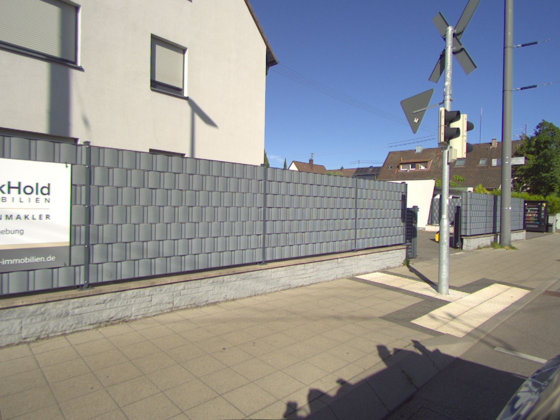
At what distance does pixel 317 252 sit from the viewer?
6.24 m

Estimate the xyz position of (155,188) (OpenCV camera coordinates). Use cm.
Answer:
(-149, -25, 407)

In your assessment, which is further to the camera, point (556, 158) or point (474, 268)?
point (556, 158)

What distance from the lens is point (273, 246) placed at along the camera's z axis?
548cm

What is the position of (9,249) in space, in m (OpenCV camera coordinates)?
(-2.46, 0.35, 3.02)

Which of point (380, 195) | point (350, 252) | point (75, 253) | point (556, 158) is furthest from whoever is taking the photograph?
point (556, 158)

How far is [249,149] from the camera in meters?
11.8

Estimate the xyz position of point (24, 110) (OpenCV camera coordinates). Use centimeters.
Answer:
(-527, -197, 684)

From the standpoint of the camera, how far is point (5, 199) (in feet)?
9.88

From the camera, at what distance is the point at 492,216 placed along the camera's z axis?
13487 millimetres

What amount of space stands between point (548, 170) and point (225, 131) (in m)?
32.5

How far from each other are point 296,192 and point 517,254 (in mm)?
8941

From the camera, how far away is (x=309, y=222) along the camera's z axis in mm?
6062

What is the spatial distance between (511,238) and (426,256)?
26.0ft

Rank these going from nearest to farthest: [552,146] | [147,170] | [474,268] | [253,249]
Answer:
[147,170], [253,249], [474,268], [552,146]

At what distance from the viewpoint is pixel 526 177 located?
3636 centimetres

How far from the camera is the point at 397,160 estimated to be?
57.6m

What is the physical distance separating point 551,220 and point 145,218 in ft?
89.7

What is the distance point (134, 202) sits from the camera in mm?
3861

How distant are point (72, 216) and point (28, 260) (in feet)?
1.79

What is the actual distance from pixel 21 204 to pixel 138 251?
123cm

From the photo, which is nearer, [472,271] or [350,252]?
[350,252]

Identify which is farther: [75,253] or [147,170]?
[147,170]
